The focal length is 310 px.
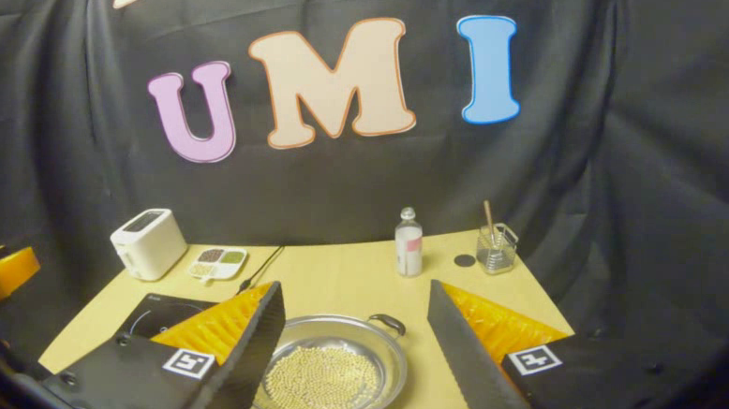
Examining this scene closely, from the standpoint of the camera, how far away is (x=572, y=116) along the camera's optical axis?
2.252 feet

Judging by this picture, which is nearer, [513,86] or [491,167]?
[513,86]

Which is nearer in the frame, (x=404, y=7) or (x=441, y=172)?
(x=404, y=7)

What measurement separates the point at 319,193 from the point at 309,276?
0.818 feet

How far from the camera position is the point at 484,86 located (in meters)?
0.660

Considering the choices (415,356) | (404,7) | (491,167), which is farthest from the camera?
(491,167)

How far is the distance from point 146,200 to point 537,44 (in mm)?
1296

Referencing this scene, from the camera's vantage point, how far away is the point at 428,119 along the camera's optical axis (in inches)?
27.69

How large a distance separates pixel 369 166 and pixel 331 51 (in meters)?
0.341

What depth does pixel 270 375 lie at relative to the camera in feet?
1.453

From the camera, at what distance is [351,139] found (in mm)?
727

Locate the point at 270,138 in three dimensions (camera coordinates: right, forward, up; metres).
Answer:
(-0.239, 0.716, 0.186)

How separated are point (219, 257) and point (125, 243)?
286 mm

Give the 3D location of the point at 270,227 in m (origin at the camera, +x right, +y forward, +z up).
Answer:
(-0.269, 0.838, -0.083)

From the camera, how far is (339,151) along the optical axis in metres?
0.740

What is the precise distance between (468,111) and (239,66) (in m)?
0.594

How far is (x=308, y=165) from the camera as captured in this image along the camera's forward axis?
75.4cm

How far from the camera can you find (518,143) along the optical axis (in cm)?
72.6

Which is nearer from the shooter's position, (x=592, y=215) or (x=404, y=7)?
(x=404, y=7)

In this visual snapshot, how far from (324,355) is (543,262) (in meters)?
0.793

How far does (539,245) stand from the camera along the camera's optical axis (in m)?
0.884

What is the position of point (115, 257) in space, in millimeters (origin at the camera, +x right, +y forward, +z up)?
(-883, 795, -268)

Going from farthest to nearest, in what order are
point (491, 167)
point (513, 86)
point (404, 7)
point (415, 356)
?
point (491, 167) > point (513, 86) > point (404, 7) > point (415, 356)
